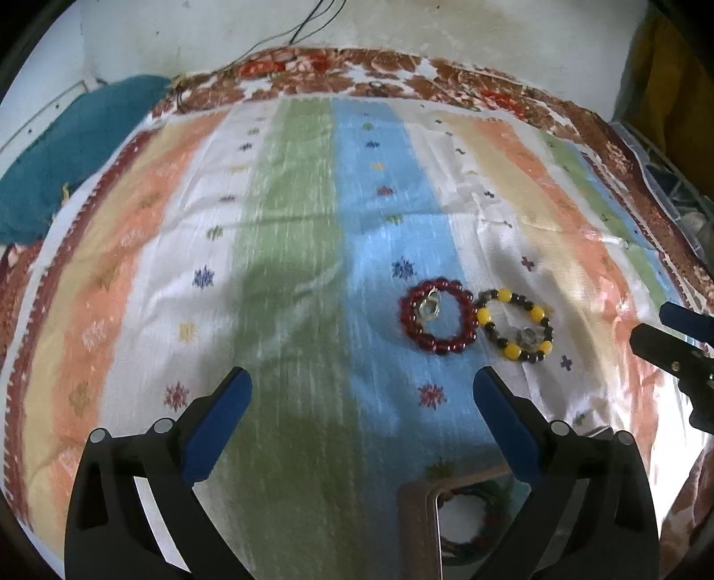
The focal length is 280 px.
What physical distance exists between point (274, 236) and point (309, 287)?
0.07m

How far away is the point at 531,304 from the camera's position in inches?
9.06

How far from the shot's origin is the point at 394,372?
19.7cm

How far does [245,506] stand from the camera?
127 mm

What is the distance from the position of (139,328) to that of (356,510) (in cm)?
23.2

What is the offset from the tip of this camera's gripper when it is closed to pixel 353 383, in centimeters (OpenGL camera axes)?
(-0.6, -2.9, -5.9)

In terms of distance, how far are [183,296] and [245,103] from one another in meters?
0.51

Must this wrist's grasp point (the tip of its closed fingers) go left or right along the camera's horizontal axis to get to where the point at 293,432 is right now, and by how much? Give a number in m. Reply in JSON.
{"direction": "left", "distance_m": 0.045}

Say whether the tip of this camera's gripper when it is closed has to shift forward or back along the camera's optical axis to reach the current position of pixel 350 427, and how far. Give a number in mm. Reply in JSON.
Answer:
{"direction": "forward", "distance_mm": 40}

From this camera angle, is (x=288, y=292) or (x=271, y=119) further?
(x=271, y=119)

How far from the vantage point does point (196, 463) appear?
2.25 inches

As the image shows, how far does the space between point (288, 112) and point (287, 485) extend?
550 millimetres

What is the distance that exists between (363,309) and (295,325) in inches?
2.22

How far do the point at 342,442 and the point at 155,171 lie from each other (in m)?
0.47

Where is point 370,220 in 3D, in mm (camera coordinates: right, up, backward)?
(9, 77, -279)

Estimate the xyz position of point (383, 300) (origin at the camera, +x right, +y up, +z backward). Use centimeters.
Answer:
(1.9, -0.5, -23.0)

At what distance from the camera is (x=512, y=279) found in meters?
0.25

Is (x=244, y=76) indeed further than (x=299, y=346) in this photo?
Yes

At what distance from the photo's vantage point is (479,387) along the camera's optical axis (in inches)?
4.10

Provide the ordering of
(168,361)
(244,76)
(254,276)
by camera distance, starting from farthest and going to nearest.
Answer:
1. (244,76)
2. (254,276)
3. (168,361)

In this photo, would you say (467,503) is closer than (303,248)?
Yes

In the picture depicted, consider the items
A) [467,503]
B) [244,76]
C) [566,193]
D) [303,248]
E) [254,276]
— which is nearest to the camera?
[467,503]

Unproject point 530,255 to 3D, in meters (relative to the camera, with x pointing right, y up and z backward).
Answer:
(0.191, 0.044, -0.267)

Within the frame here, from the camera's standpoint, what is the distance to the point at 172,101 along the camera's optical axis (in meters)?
0.47

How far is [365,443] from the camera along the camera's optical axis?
0.540 feet

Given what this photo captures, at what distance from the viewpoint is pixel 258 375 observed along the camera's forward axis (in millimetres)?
183

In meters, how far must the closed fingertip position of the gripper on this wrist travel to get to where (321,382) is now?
0.07
